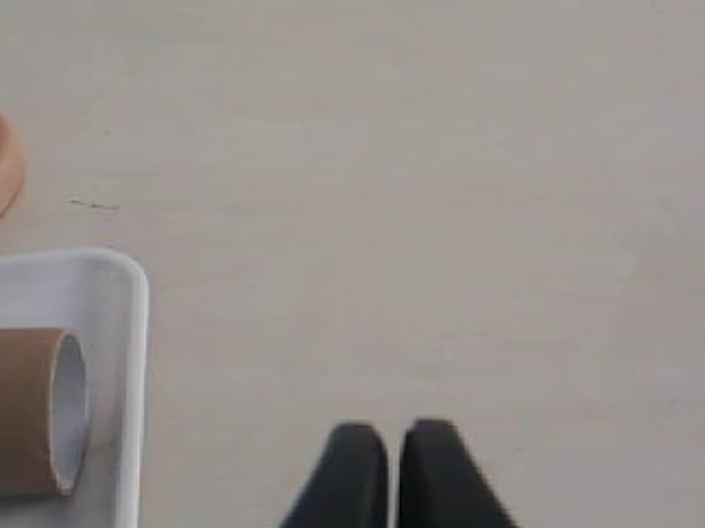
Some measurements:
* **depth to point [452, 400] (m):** 0.354
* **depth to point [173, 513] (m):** 0.322
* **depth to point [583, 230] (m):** 0.427
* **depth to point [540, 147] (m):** 0.481
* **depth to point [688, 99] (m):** 0.510
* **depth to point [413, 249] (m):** 0.422
